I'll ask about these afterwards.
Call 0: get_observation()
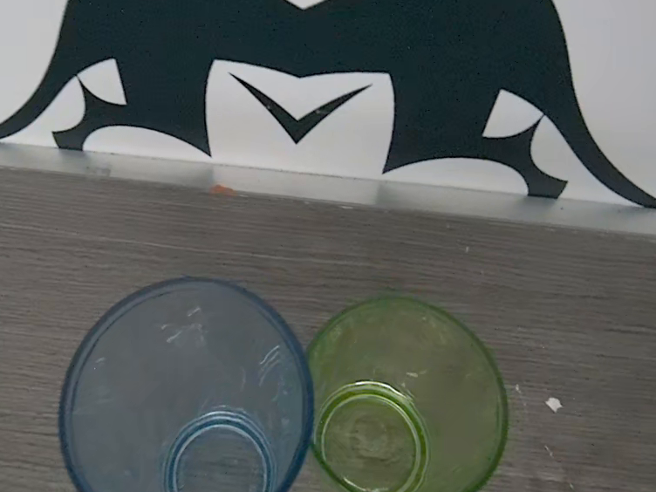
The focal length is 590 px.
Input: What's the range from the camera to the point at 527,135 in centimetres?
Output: 38.8
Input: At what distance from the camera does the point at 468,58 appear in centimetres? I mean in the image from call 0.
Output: 34.6
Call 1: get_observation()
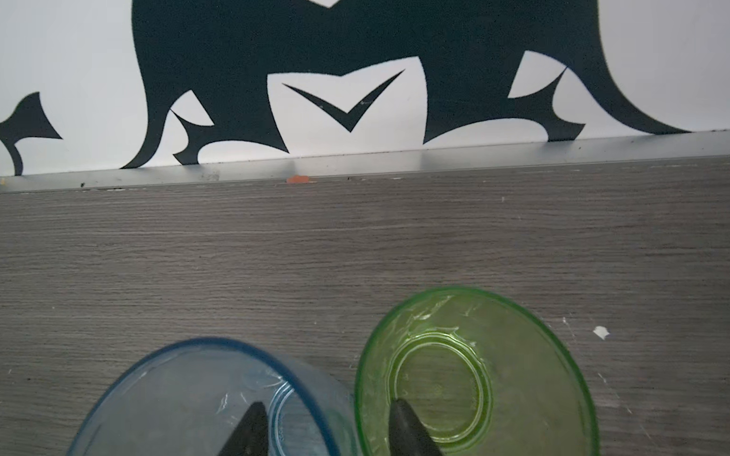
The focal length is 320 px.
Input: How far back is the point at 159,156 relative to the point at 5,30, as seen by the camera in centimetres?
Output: 11.2
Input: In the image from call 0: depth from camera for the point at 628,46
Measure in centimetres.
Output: 33.5
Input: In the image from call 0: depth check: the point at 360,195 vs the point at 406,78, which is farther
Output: point at 360,195
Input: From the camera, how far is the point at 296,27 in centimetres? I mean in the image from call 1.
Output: 19.3
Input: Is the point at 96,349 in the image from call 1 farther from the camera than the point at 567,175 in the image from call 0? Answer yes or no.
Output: No.
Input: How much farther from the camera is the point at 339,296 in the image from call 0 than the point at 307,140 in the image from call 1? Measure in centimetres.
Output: 8.1
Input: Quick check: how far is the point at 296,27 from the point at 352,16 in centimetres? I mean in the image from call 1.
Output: 3.5
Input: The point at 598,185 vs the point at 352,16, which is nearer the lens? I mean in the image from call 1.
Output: point at 352,16
